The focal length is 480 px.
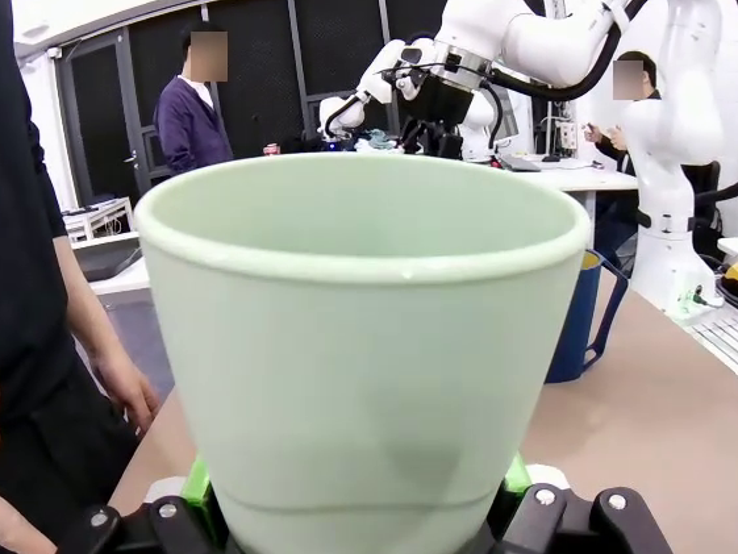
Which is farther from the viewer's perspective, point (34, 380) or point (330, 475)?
point (34, 380)

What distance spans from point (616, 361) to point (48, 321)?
0.528 m

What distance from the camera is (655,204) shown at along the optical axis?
2.457 feet

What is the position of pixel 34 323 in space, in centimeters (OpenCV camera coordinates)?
(-25.9, 3.3, 30.5)

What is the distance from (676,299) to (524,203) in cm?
83.8

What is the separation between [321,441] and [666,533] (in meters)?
0.296

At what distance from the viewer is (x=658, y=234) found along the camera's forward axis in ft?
2.456

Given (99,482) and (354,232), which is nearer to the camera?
(354,232)

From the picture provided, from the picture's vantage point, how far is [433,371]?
0.062 m

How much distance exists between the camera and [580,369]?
0.419 metres

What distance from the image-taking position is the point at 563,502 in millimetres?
92

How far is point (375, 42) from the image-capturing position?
164.63 inches

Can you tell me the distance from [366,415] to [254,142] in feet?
15.159

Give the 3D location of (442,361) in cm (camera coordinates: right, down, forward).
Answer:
(1.0, 1.1, 6.2)

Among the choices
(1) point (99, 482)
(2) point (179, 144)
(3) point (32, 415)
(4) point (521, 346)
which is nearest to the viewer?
(4) point (521, 346)

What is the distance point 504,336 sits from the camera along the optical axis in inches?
2.52

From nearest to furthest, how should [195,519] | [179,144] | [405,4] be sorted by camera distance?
1. [195,519]
2. [179,144]
3. [405,4]

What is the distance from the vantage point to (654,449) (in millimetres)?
310

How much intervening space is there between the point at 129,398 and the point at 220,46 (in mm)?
1844

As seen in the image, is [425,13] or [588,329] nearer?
[588,329]

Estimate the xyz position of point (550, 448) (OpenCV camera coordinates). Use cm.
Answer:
(14.3, 13.2, 33.7)

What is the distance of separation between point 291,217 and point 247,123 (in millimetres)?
4564

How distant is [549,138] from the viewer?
4082 mm
